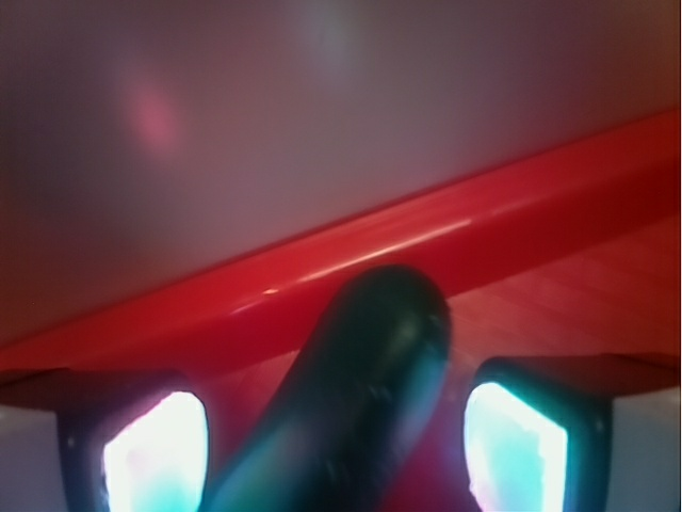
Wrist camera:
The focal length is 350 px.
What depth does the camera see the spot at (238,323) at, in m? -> 0.086 m
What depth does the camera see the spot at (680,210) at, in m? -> 0.083 m
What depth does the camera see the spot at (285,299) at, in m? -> 0.085 m
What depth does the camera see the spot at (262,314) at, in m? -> 0.086 m
